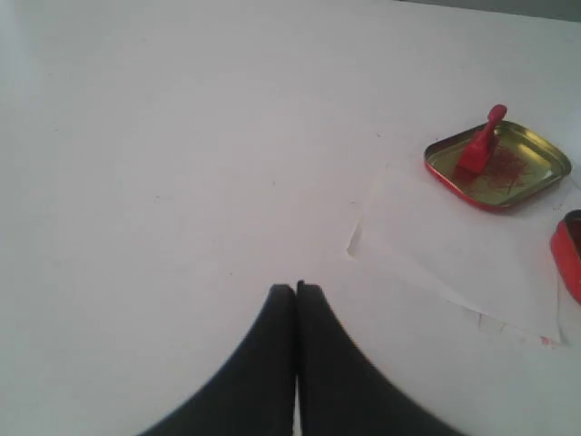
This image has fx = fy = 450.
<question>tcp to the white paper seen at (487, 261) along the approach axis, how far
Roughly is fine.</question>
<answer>18 cm</answer>
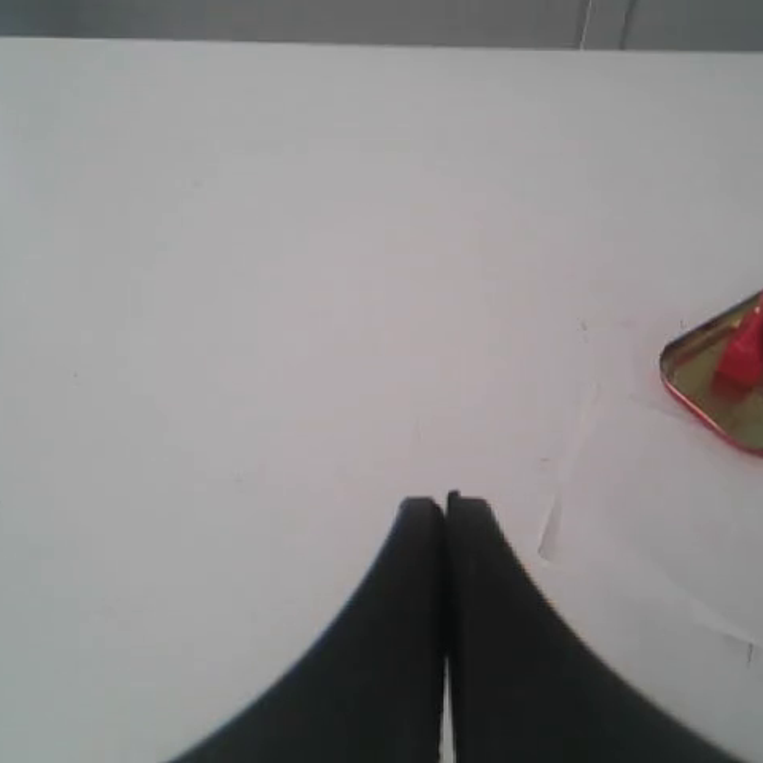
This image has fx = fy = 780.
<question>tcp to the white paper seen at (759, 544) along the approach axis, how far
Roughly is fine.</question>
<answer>20 cm</answer>
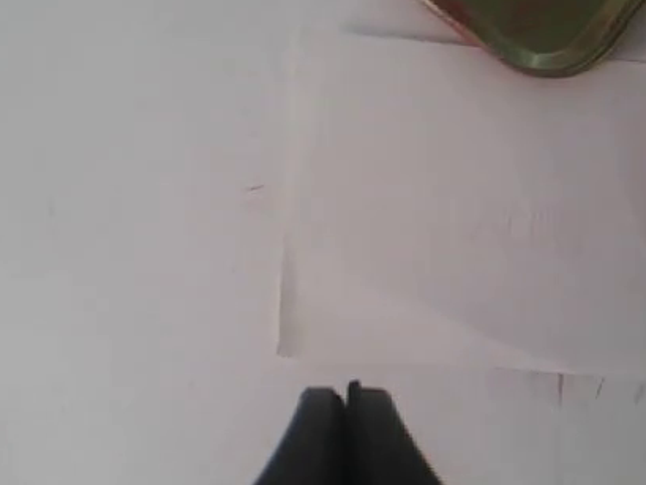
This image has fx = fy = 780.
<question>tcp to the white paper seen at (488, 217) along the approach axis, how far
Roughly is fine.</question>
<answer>14 cm</answer>
